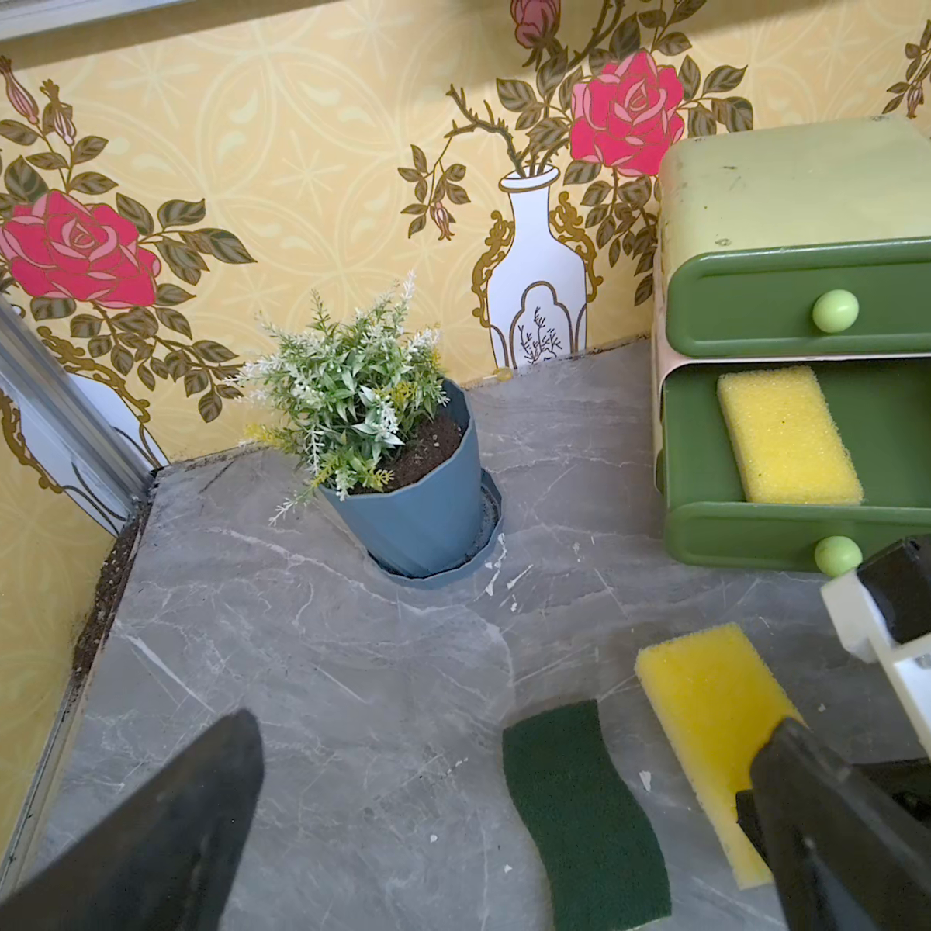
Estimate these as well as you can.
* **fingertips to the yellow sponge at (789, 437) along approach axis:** 23.5 centimetres
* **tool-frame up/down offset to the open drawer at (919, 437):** down by 5.8 centimetres
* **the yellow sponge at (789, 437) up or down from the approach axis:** down
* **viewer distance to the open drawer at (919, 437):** 34.0 centimetres
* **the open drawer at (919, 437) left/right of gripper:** right
